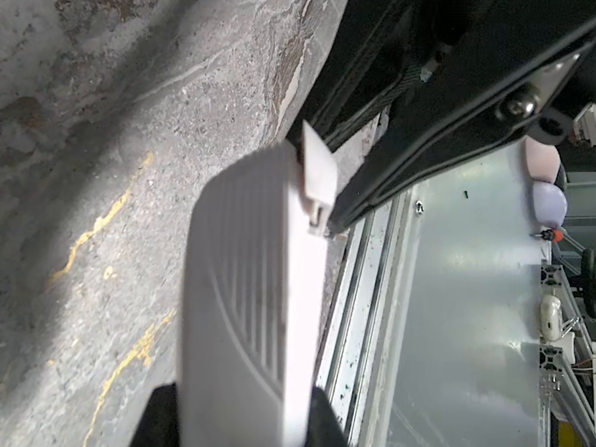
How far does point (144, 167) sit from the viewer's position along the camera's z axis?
169 mm

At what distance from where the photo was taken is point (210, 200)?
84mm

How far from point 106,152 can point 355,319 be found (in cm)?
19.2

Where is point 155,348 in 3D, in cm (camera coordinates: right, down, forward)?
(-5.7, 4.5, 17.6)

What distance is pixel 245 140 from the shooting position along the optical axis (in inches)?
8.51

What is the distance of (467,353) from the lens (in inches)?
18.15

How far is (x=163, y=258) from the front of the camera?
0.584 feet

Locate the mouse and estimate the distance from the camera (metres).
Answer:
[246,304], 0.077 metres

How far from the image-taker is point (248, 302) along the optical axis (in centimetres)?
7.8

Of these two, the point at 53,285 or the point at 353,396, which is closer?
the point at 53,285

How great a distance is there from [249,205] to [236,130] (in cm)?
13.6

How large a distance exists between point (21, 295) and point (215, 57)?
126 millimetres

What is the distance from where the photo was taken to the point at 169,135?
0.18 metres

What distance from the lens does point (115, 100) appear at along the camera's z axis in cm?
15.9

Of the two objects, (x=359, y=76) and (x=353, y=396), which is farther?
(x=353, y=396)

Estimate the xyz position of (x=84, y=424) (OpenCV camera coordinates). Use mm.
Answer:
(-74, 64, 152)

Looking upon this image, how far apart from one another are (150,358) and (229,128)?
101 mm
